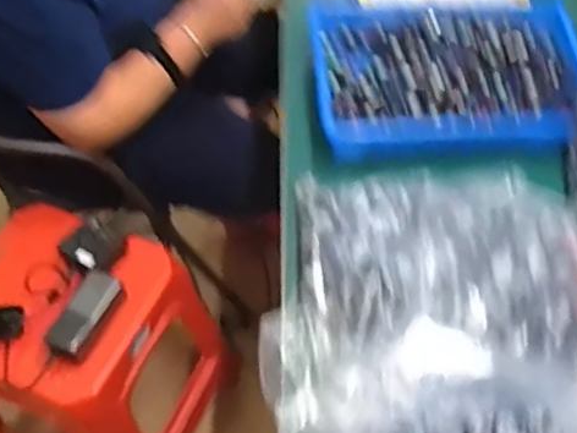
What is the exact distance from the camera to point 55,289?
3.535 ft

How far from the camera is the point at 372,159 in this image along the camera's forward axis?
2.836ft

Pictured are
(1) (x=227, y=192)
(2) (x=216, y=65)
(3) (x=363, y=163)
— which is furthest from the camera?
(1) (x=227, y=192)

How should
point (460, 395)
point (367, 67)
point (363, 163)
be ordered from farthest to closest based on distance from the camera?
1. point (367, 67)
2. point (363, 163)
3. point (460, 395)

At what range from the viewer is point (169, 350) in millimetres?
1487

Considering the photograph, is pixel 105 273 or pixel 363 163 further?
pixel 105 273

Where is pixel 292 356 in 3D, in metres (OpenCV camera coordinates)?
(0.005, 0.152, 0.737)

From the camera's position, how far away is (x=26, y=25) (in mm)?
1070

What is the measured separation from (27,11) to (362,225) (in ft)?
2.053

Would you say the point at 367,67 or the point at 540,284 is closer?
the point at 540,284

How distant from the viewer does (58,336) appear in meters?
1.012

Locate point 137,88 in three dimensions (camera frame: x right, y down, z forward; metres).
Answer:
(-0.224, -0.191, 1.074)

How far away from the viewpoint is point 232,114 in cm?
150.2

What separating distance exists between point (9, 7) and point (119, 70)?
0.172m

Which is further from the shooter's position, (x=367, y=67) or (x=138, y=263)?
(x=138, y=263)

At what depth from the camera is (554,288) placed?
0.675 m

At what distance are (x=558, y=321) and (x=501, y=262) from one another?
0.093 metres

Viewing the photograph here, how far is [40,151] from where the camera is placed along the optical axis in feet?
3.712

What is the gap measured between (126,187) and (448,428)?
2.606 feet

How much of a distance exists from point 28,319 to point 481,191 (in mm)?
696

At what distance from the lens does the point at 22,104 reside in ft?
3.919

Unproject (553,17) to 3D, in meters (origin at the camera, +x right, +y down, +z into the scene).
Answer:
(0.380, -0.285, 0.965)

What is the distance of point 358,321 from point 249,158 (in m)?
0.935
